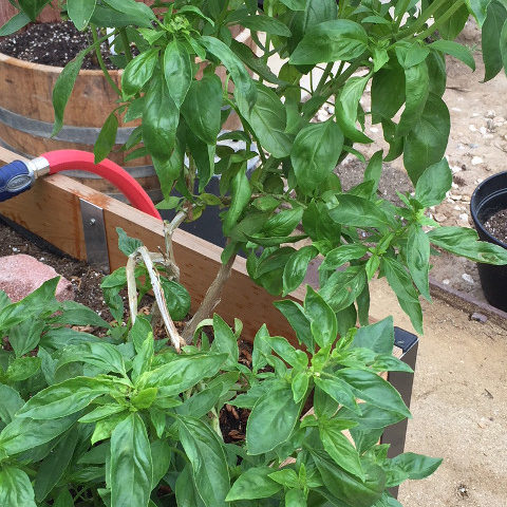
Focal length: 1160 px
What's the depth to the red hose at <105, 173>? In camera coordinates, the red hose at <105, 173> has a depth of 1.90 metres.
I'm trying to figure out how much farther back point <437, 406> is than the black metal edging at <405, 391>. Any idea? Along the optical axis, point <437, 406> is offset behind the black metal edging at <405, 391> by 0.75 metres.
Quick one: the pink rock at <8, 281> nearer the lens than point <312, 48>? no
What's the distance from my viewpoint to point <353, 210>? In this image, the depth of point <353, 210> is roughly 1.36 metres.
